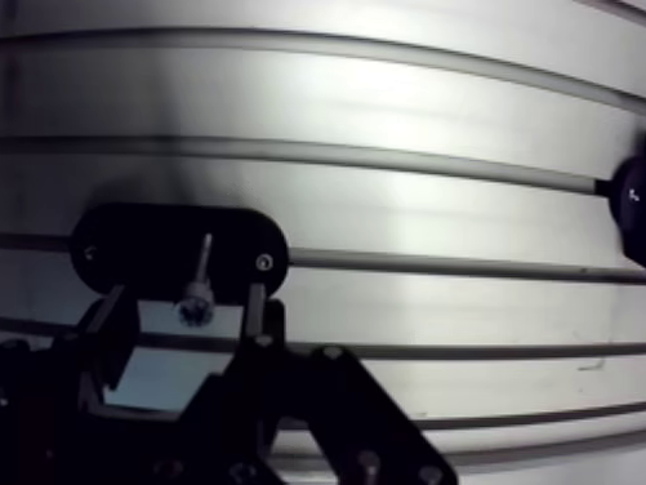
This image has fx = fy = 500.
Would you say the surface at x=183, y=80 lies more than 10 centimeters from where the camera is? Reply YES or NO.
YES
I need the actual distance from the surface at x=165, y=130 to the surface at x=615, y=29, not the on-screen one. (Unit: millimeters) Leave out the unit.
237
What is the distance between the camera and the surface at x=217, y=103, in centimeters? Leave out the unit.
20.9
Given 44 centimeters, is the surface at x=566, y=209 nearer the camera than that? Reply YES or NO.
YES
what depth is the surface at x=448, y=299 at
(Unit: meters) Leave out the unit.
0.250
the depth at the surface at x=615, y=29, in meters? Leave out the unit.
0.212
